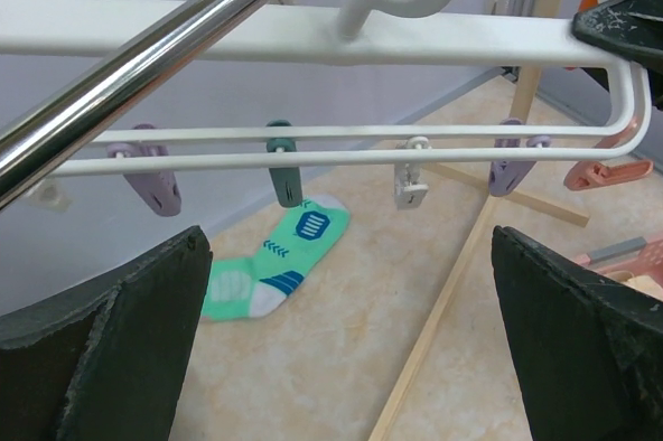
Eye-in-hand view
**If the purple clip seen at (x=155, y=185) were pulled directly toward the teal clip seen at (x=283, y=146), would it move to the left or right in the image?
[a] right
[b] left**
[a]

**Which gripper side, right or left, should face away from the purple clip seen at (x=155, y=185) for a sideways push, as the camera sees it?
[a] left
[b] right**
[b]

